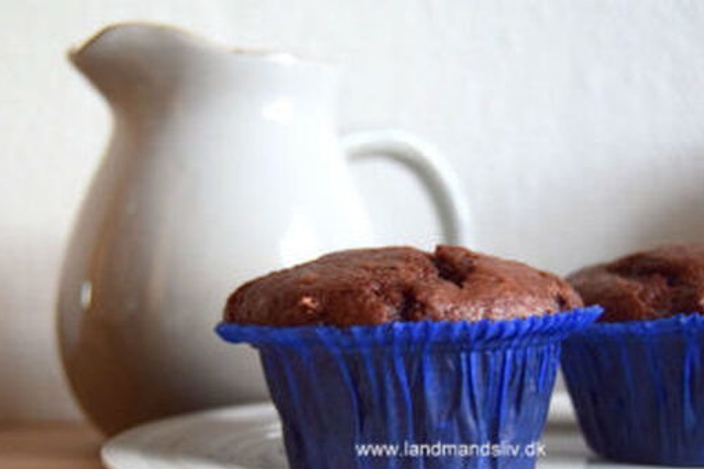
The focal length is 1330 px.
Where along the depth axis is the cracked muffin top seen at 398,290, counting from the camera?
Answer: ~27.1 cm.
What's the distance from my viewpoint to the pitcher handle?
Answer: ~36.4 cm.
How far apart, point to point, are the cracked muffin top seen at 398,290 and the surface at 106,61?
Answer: ~10.7 cm.
